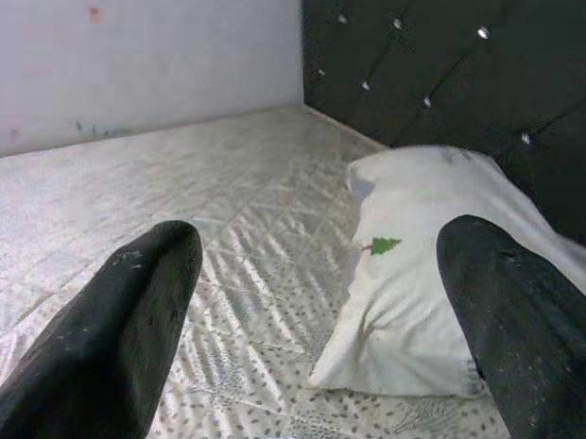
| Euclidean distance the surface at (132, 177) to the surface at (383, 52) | 0.768 metres |
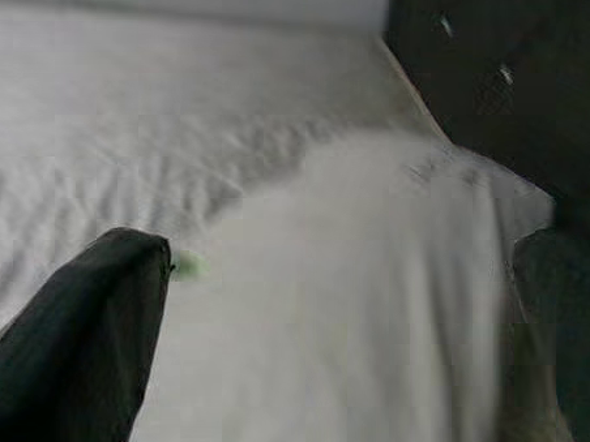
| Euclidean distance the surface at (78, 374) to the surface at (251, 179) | 0.741 metres |
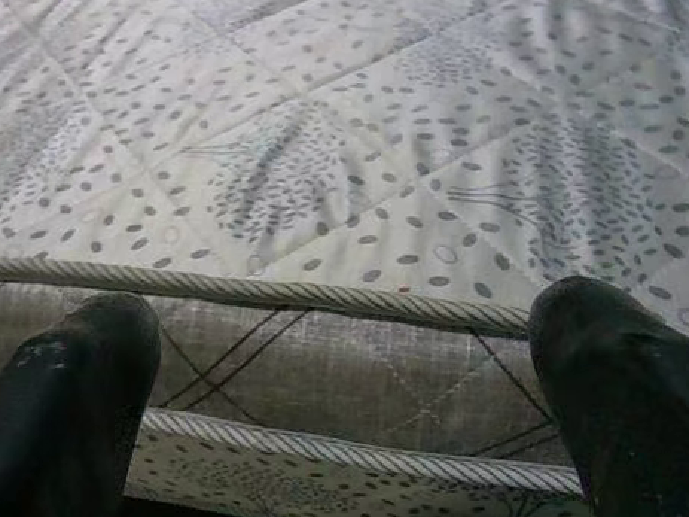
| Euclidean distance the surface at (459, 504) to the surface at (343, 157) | 0.175 metres |
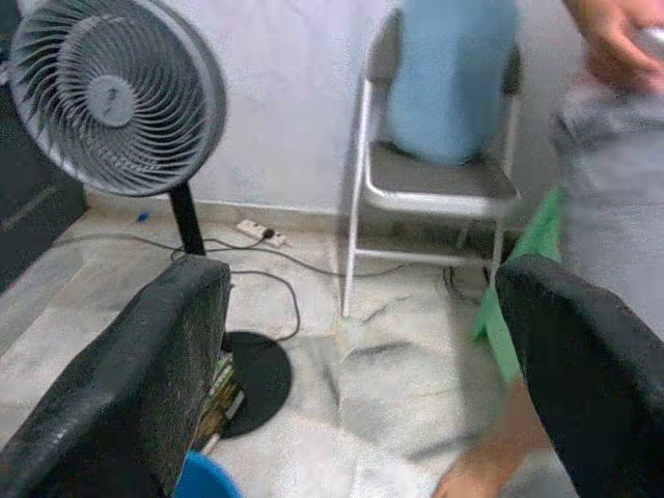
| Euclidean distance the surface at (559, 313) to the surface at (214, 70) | 0.540 metres |
